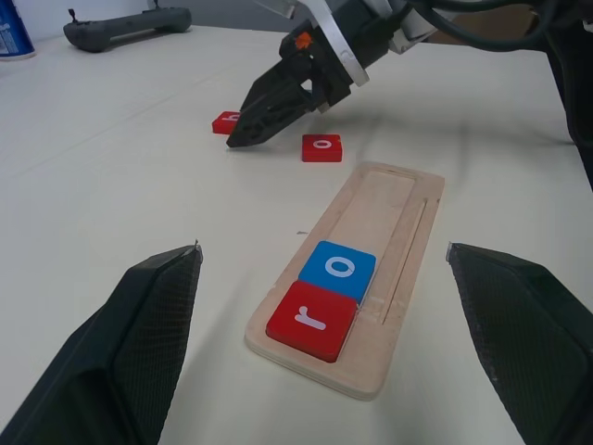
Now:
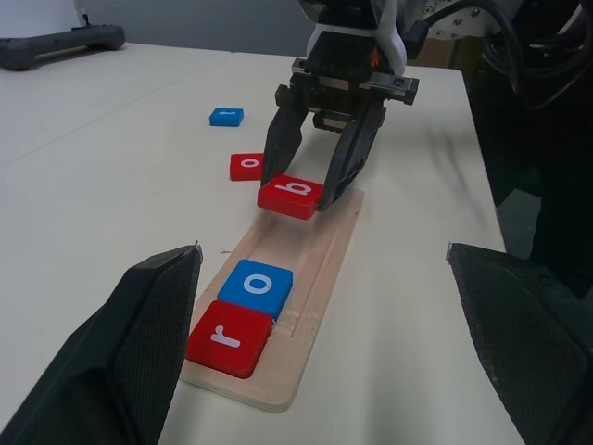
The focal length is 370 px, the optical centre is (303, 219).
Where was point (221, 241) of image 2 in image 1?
[298, 224]
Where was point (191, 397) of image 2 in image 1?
[275, 376]
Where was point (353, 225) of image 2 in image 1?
[435, 212]
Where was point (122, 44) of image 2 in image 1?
[188, 26]
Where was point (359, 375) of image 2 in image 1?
[451, 370]
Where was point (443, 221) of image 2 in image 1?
[535, 212]
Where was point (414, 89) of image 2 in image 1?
moved
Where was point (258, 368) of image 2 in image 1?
[343, 353]
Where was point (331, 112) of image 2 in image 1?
moved
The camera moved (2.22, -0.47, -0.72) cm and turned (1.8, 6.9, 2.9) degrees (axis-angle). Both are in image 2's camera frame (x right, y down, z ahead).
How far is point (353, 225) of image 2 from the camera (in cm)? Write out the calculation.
In image 1: (435, 212)
Lens distortion: small
Corrected for the turn = (435, 212) rotated by (-1.8, -6.9, -2.9) degrees = (386, 218)
Parallax in x = 386 - 353 = 33 px
Pixels from centre = 386 - 303 = 83 px
Depth = (focal length × move right - pixels from centre × move ahead) / parallax = (370 × 2.22 - 83 × (-0.72)) / 33 = (821.4 - (-59.76)) / 33 = 881.16 / 33 = 26.7 cm
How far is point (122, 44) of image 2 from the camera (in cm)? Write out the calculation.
In image 1: (188, 26)
Lens distortion: small
Corrected for the turn = (188, 26) rotated by (-1.8, -6.9, -2.9) degrees = (129, 39)
Parallax in x = 129 - 122 = 7 px, too small to triangulate
Depth ≈ 77.1 cm
